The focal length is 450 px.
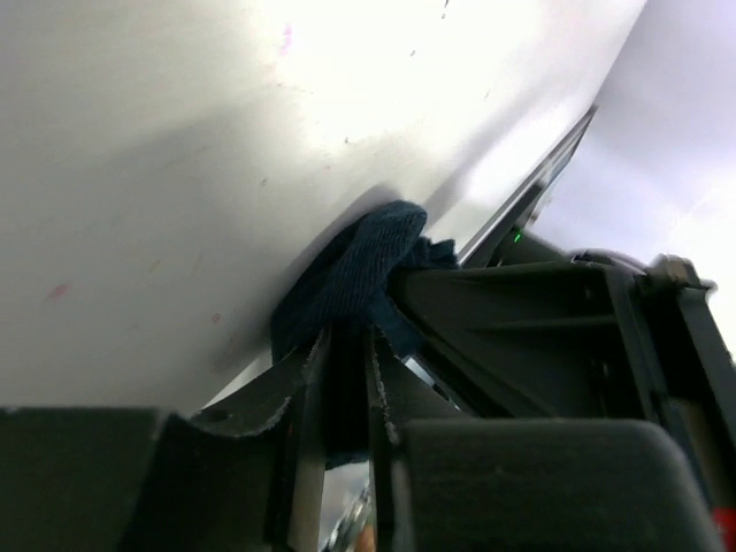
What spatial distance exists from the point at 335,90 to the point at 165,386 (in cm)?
8.1

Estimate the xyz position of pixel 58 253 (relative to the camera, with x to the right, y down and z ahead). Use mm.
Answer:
(-46, -4, 66)

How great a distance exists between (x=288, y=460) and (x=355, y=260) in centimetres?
7.7

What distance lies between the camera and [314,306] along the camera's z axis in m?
0.133

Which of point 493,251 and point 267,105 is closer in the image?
point 267,105

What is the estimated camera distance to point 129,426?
3.3cm

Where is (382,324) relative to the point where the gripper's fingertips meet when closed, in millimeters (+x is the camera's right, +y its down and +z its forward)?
(11, -2, 1)

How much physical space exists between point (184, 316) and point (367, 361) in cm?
4.4

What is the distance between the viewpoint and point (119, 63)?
2.32 inches

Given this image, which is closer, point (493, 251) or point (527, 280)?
point (527, 280)

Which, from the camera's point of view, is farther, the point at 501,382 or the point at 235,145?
the point at 501,382

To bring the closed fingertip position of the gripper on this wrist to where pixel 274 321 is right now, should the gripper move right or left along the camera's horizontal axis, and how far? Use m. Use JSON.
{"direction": "left", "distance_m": 0.022}

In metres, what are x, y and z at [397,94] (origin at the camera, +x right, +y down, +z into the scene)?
(0.009, -0.052, 0.126)

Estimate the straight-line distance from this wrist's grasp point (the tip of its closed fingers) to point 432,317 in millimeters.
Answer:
31

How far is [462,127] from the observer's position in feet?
0.614

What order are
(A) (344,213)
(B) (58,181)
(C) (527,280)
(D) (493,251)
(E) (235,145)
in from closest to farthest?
(B) (58,181)
(E) (235,145)
(A) (344,213)
(C) (527,280)
(D) (493,251)

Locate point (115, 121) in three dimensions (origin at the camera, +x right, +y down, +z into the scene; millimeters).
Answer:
(-35, -22, 63)

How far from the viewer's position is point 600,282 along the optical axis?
0.511ft

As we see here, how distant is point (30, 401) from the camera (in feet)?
0.252

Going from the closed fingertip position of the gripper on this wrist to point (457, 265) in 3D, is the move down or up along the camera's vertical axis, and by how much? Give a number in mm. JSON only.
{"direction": "up", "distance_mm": 24}

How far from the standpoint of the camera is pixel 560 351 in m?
0.152

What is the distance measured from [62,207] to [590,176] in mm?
679

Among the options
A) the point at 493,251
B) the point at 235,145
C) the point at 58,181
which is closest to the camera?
the point at 58,181

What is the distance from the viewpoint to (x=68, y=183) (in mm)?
62

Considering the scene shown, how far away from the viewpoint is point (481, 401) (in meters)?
0.155

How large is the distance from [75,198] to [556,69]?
0.288 metres

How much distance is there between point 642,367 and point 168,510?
13.8cm
